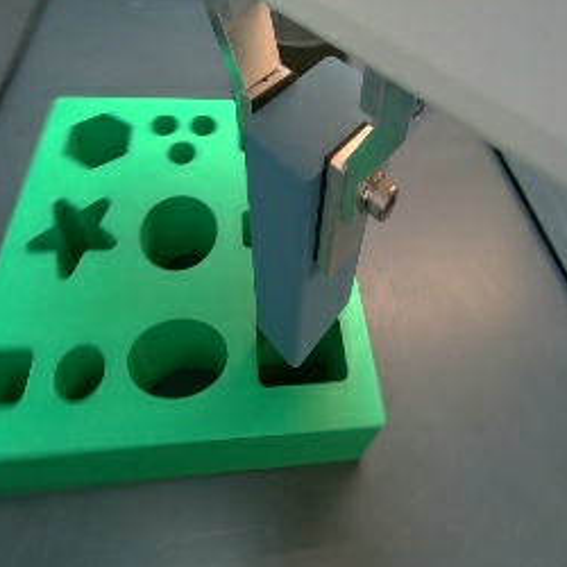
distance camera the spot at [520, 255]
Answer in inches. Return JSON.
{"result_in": 13.0}
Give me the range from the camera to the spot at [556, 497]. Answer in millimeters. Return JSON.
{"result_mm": 233}
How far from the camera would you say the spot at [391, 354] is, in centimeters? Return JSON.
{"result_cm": 27.0}
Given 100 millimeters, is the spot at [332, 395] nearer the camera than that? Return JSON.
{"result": false}
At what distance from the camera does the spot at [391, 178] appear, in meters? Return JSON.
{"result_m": 0.364}
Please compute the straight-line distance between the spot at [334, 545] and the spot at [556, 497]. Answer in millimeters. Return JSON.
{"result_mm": 151}
